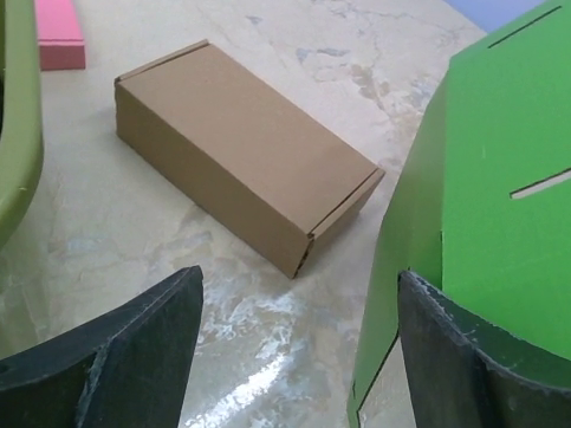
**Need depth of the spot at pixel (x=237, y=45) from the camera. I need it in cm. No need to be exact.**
47

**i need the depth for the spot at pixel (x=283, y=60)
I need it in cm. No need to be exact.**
48

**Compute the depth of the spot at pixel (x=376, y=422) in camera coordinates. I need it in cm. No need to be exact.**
28

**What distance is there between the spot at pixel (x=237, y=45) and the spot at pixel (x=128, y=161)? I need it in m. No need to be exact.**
0.19

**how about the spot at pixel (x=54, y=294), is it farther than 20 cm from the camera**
yes

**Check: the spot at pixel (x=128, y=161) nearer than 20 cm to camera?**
no

